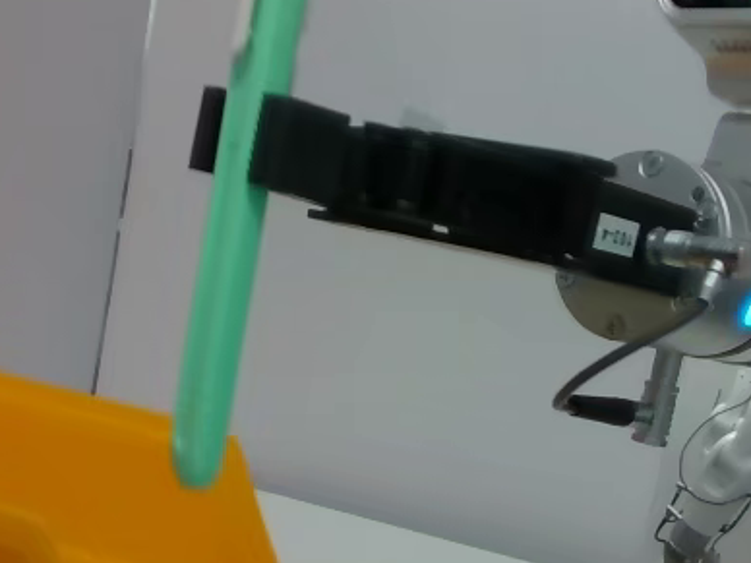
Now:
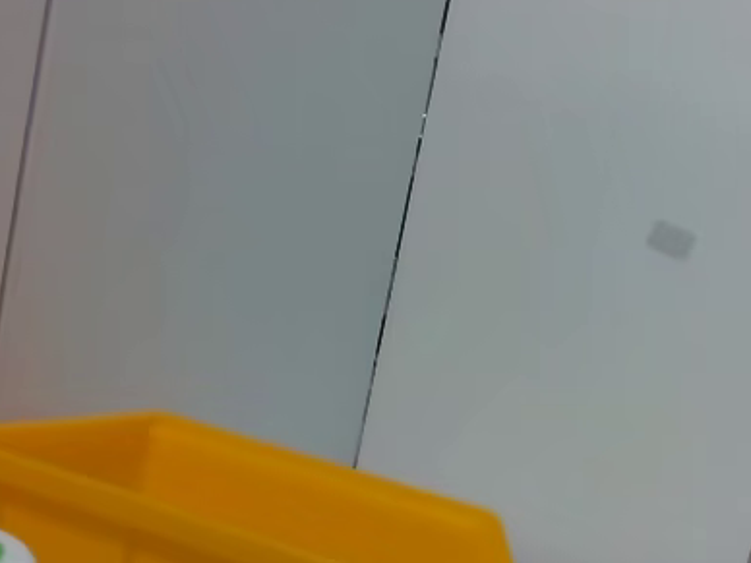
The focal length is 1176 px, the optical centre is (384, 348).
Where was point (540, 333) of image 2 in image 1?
[289, 228]
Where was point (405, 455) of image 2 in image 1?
[150, 362]
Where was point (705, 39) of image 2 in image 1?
out of view
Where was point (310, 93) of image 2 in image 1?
out of view
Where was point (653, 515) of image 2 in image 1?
[407, 412]
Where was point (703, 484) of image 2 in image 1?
[455, 378]
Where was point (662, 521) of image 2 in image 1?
[416, 417]
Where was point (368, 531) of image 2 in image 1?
[90, 459]
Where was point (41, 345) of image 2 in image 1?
out of view
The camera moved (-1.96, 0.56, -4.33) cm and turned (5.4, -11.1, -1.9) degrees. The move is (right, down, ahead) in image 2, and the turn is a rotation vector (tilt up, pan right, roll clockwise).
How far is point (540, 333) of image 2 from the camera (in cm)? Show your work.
In image 1: (289, 228)
Lens distortion: small
Without the rotation = (289, 228) rotated by (-5.4, 11.1, 1.9) degrees = (520, 340)
Parallax in x = 520 - 540 = -20 px
Pixels from centre = 520 - 384 = 136 px
Depth = (focal length · move right - pixels from centre · move ahead) / parallax = (1176 · (-1.96) - 136 · (-4.33)) / (-20) = (-2304.96 - (-588.88)) / (-20) = -1716.08 / (-20) = 85.8 cm
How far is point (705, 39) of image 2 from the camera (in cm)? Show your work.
In image 1: out of view, so can't triangulate
Depth ≈ 82.3 cm
